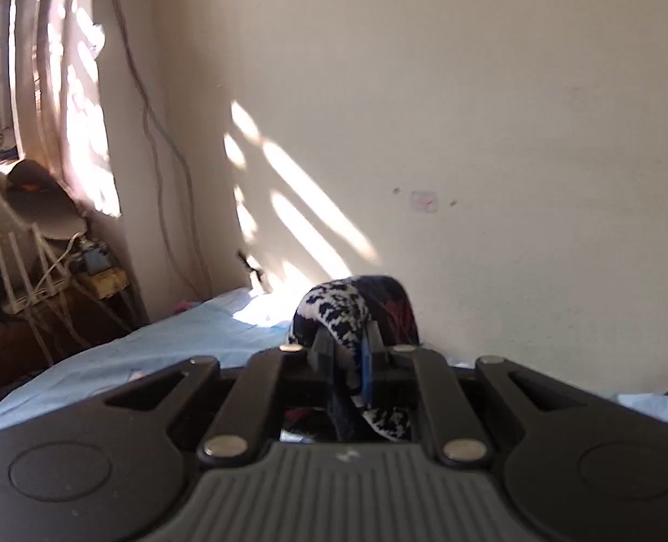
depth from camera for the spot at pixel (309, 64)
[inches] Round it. 18 in
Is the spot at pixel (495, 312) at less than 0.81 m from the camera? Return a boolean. true
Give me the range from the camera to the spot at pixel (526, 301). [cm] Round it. 36 cm
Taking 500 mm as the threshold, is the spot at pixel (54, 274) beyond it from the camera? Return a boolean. true
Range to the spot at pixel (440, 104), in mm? 361 mm
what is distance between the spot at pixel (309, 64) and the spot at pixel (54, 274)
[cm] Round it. 59 cm
